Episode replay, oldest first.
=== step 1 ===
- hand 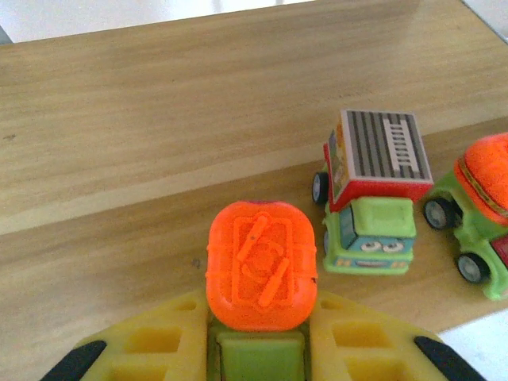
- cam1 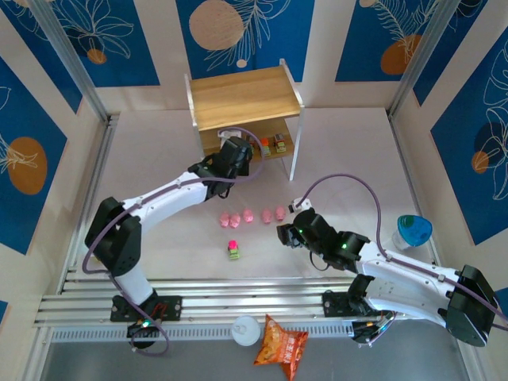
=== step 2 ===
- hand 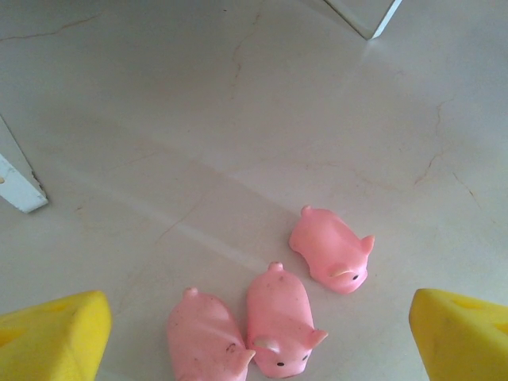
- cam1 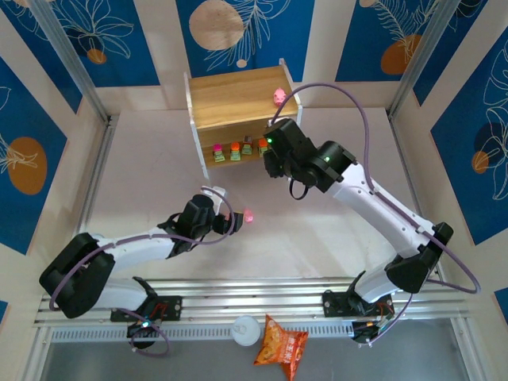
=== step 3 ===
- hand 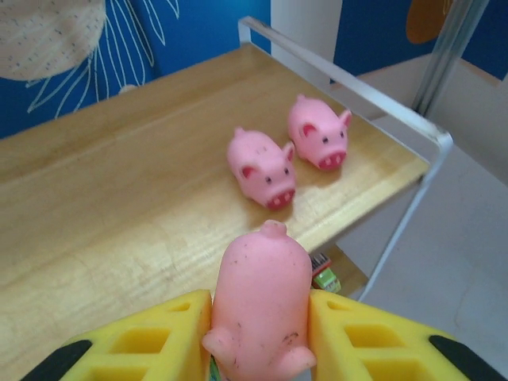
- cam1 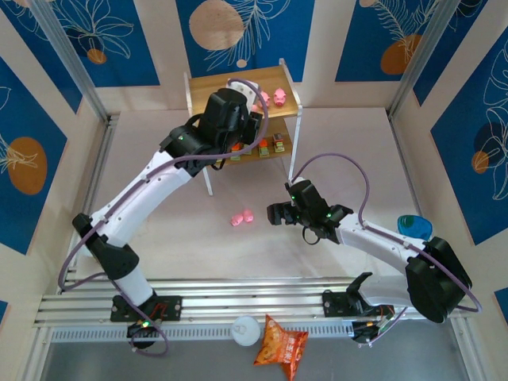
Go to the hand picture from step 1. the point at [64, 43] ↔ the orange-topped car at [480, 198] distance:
21.0 cm
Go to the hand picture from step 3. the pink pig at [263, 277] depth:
8.3 cm
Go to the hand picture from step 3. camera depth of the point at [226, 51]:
46.7 cm
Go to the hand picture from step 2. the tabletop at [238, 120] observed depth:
20.7 cm
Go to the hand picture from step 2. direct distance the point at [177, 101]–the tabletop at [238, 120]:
4.2 cm
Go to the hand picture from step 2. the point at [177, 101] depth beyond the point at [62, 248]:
5.2 cm
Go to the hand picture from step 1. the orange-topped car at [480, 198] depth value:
10.3 cm
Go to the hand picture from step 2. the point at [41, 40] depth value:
20.4 cm
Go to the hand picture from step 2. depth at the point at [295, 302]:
13.9 cm
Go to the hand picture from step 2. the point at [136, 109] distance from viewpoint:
19.5 cm
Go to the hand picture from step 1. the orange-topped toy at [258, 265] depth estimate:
6.7 cm
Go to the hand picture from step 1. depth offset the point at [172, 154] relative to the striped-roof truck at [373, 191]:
4.2 cm
